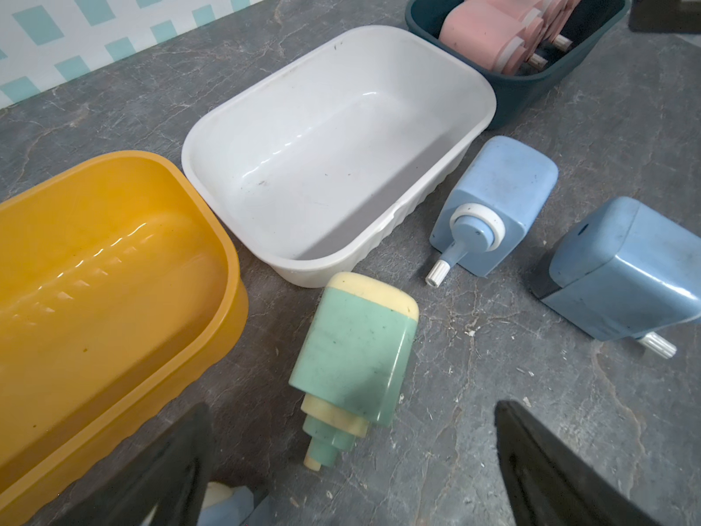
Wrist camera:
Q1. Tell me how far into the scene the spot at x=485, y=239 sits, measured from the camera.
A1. 188 millimeters

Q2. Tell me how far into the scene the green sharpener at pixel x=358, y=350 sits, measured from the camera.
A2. 145 millimeters

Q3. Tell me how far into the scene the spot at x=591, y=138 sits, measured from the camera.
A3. 319 millimeters

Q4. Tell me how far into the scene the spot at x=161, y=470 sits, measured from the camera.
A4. 77 millimeters

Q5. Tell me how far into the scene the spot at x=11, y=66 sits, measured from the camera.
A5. 322 millimeters

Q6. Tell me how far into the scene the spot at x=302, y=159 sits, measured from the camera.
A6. 295 millimeters

